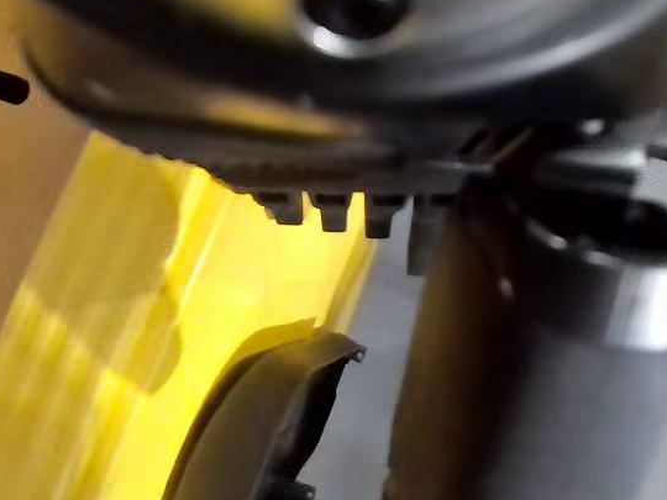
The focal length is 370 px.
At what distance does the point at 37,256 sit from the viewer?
142 mm

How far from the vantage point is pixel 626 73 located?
4.6 cm

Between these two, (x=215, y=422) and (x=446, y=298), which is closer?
(x=446, y=298)

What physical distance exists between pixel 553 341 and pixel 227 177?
0.196 feet

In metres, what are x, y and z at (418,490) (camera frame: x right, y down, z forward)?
(0.015, 0.043, 0.063)

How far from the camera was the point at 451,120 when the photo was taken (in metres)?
0.050

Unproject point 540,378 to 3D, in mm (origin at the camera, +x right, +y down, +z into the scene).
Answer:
(28, 17, 47)

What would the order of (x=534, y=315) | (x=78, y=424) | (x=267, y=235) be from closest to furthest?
(x=534, y=315) < (x=78, y=424) < (x=267, y=235)

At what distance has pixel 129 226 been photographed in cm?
14.4

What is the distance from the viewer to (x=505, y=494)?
5.3 cm

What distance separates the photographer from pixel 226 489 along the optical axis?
0.615 ft

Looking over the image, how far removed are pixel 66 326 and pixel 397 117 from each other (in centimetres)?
14.7

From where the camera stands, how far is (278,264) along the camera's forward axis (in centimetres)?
23.2

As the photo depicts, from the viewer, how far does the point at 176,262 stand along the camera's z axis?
0.151 metres

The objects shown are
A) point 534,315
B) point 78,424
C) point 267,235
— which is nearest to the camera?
point 534,315

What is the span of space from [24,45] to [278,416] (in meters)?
0.194

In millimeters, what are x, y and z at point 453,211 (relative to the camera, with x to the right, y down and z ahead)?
(20, -6, 59)

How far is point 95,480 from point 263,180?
14.5cm

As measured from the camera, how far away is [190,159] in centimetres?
6.5

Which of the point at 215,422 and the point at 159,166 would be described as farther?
the point at 215,422

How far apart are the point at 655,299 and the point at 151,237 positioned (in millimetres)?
149

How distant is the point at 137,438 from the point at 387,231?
13.5cm
